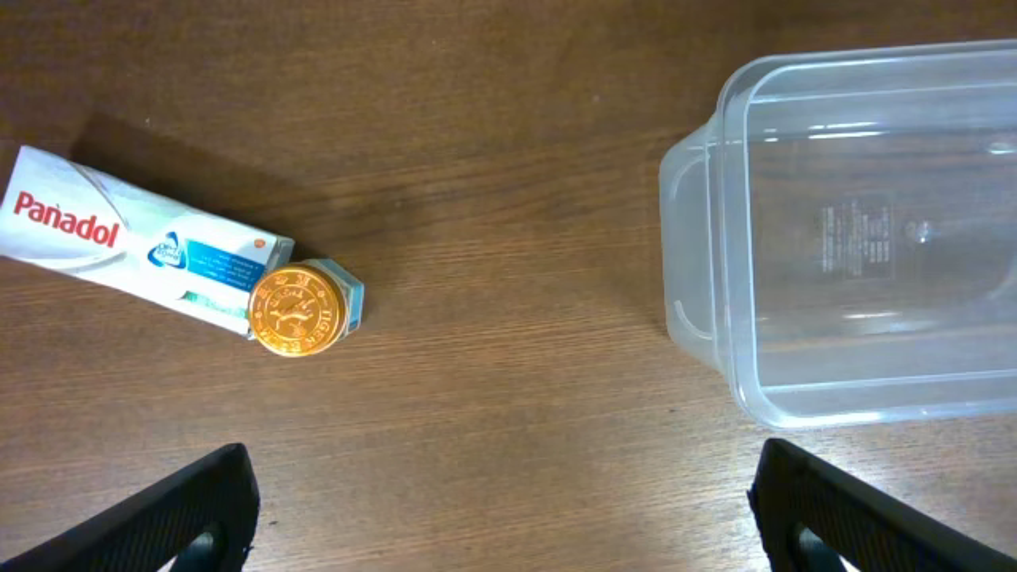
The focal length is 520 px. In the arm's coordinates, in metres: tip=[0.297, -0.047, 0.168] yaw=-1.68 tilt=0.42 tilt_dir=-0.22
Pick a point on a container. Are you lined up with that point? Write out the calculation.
Container: at (838, 185)
Going straight down, the gripper lands at: (491, 339)
Gap right in the picture ≈ 0.190 m
Gap up in the picture ≈ 0.086 m
Picture right, in the arm's axes = (cos(yaw), sin(yaw)) = (cos(-1.68), sin(-1.68)) = (-0.109, -0.994)
Picture up, in the arm's axes = (-sin(yaw), cos(yaw)) = (0.994, -0.109)
Move = gap right × picture right + gap up × picture up = 0.190 × (-0.109, -0.994) + 0.086 × (0.994, -0.109) = (0.065, -0.198) m
New position = tip + move = (0.297, -0.047) + (0.065, -0.198) = (0.362, -0.245) m
Length of the move = √(0.065² + (-0.198)²) = 0.208 m
Lined up (within 0.02 m)? 0.208 ≥ 0.02, so no
